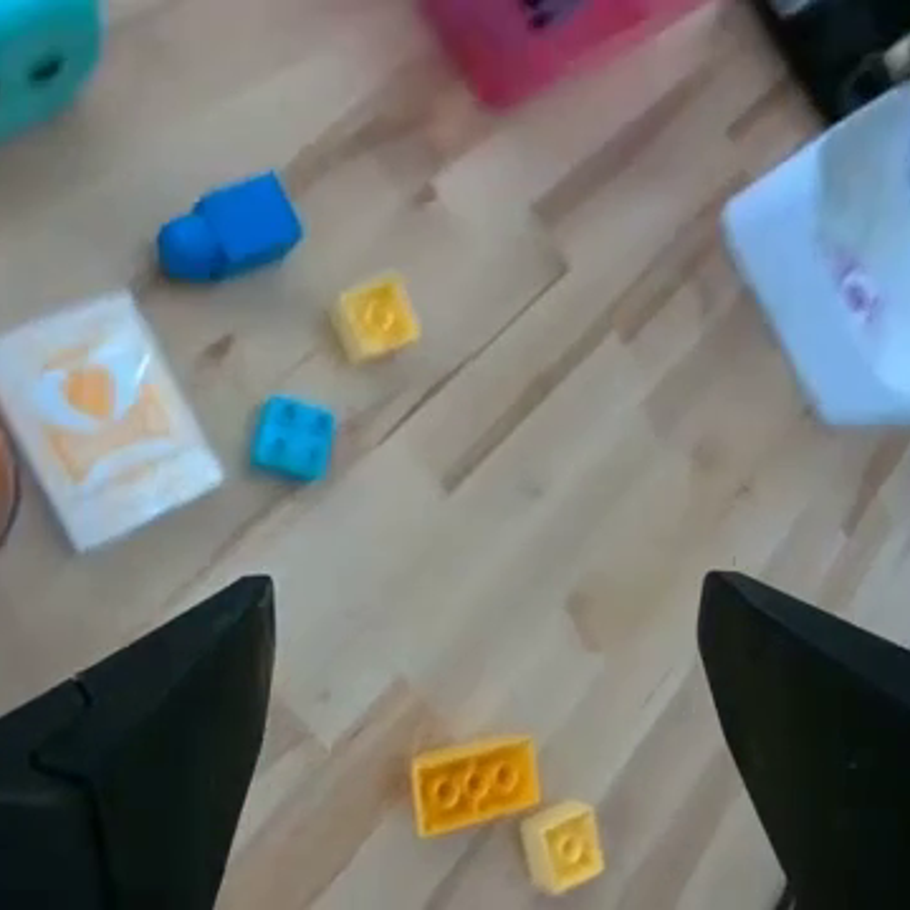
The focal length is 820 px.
To get the tool pointing straight at the small yellow block located at (559,830), which way do I go and by how much?
Options: left: 5.9 cm, then down: 25.3 cm | left: 5.9 cm, then up: 25.3 cm | right: 5.9 cm, then up: 25.3 cm | right: 5.9 cm, then down: 25.3 cm

right: 5.9 cm, then down: 25.3 cm

Side offset from my fingertips to the small teal block located at (291,451)?
Options: left: 6.8 cm | right: 6.8 cm

left: 6.8 cm

How far past the fingertips, in the pointing direction, is the small yellow block located at (559,830)?
Options: 32.9 cm | 14.8 cm | 22.1 cm | 49.1 cm

22.1 cm

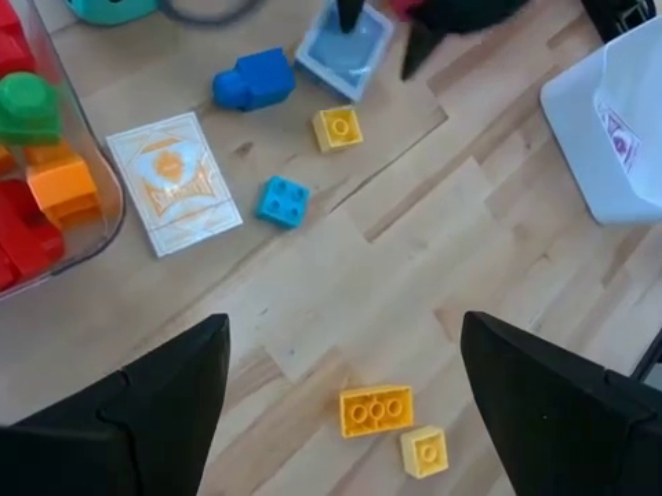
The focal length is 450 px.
To get the tool pointing straight at the small yellow block located at (422,442), which way do I go and by how much?
Options: right: 8.5 cm, then up: 22.4 cm | left: 8.5 cm, then up: 22.4 cm | right: 8.5 cm, then down: 22.4 cm | left: 8.5 cm, then down: 22.4 cm

right: 8.5 cm, then down: 22.4 cm

Side offset from my fingertips to the small teal block located at (282,207)?
Options: left: 3.2 cm | right: 3.2 cm

left: 3.2 cm

How far past the fingertips, in the pointing direction, is the small teal block located at (282,207)?
Options: 24.0 cm | 11.3 cm

24.0 cm

